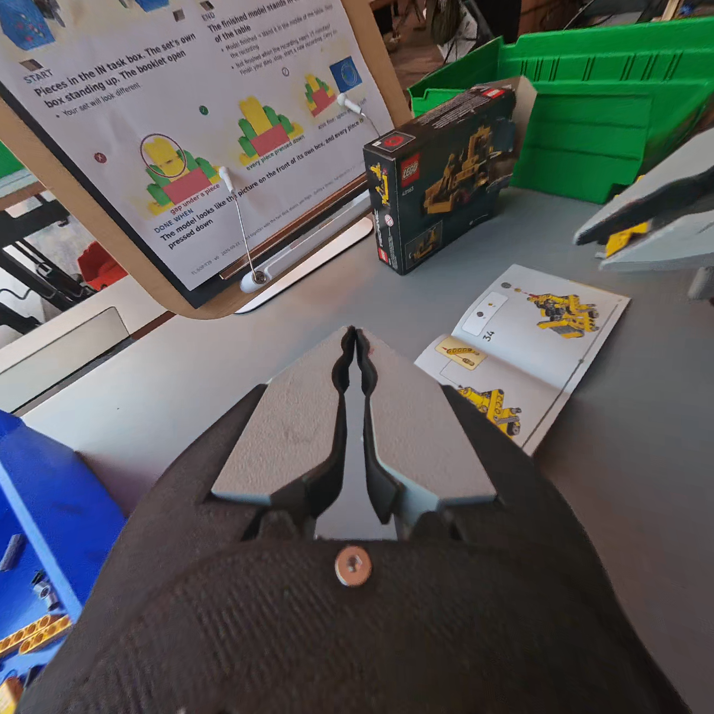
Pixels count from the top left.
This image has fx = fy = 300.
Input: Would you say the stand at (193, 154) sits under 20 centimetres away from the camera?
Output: No
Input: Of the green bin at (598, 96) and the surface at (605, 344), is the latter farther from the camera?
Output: No
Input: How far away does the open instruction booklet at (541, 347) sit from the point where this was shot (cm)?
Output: 24.0 centimetres
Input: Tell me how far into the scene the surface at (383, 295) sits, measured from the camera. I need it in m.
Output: 0.326 metres
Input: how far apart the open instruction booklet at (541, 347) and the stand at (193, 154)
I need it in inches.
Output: 12.6 inches
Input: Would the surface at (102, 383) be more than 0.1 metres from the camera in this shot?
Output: Yes
